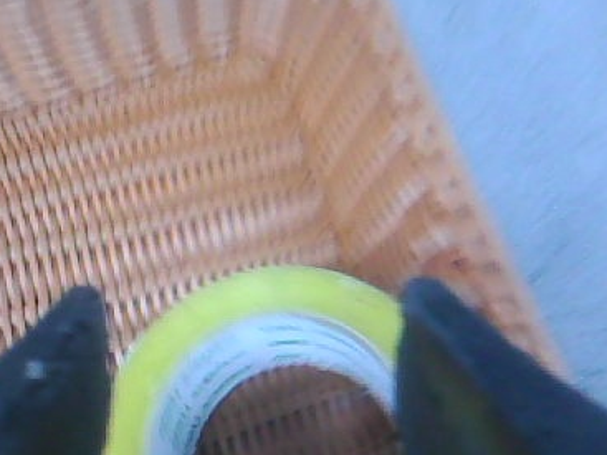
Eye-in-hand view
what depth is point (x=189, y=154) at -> Approx. 0.342m.
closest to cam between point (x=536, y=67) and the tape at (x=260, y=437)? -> The tape at (x=260, y=437).
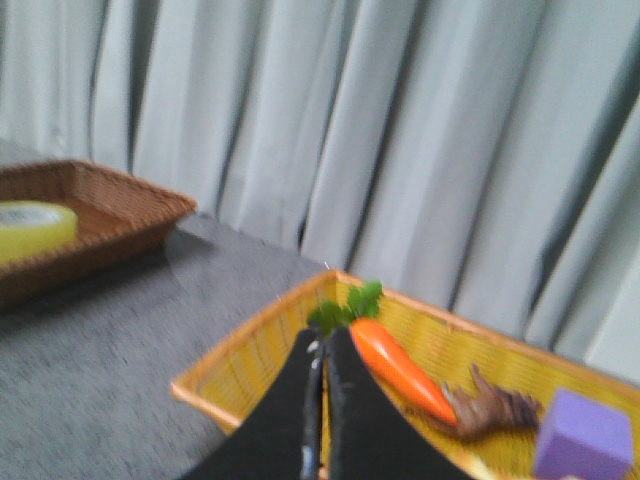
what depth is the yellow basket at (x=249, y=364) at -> Approx. 0.424m.
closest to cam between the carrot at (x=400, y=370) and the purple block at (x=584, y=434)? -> The purple block.
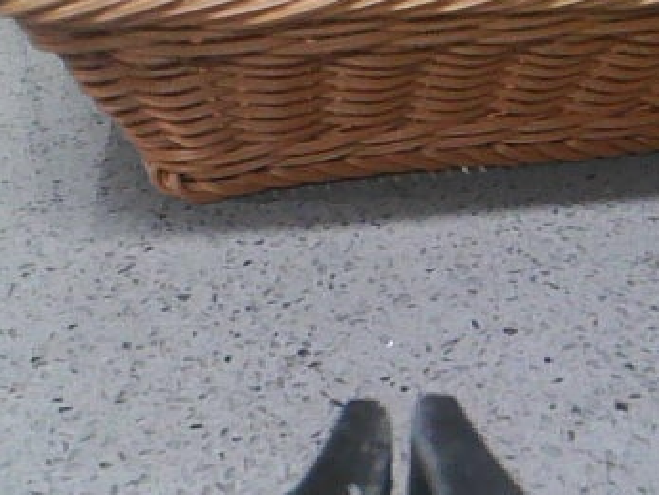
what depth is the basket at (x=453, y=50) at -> Approx. 0.206m.
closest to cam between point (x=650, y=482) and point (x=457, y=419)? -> Point (x=457, y=419).
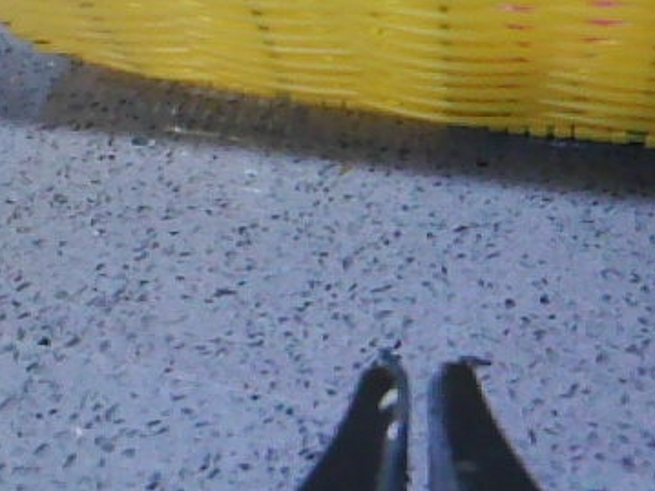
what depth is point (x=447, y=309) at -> Approx. 0.188m.
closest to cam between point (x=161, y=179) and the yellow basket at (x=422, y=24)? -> The yellow basket at (x=422, y=24).
